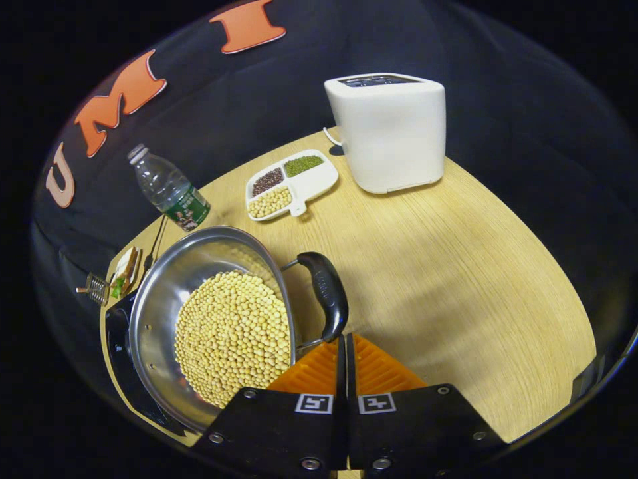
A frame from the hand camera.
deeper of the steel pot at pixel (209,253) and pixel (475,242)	the steel pot at pixel (209,253)
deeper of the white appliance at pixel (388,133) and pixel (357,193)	pixel (357,193)
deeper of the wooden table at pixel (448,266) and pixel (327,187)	pixel (327,187)
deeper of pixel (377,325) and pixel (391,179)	pixel (391,179)
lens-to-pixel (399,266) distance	19.2 cm
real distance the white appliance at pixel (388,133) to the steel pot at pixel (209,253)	25.6 cm
